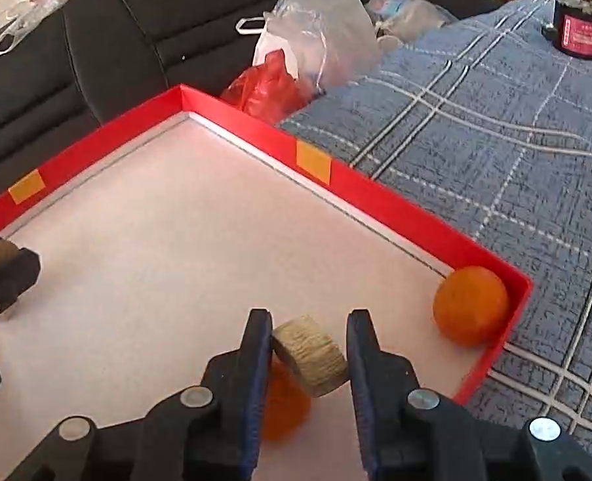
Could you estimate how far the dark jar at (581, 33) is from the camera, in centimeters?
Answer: Approx. 28.0 centimeters
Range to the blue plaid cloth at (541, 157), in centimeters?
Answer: Approx. 21.9 centimeters
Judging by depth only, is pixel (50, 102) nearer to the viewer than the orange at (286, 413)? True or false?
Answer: False
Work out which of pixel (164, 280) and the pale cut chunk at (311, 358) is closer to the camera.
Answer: The pale cut chunk at (311, 358)
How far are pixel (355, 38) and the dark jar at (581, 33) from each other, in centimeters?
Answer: Approx. 45.2 centimeters
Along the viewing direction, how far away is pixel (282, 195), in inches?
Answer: Approx. 8.7 inches
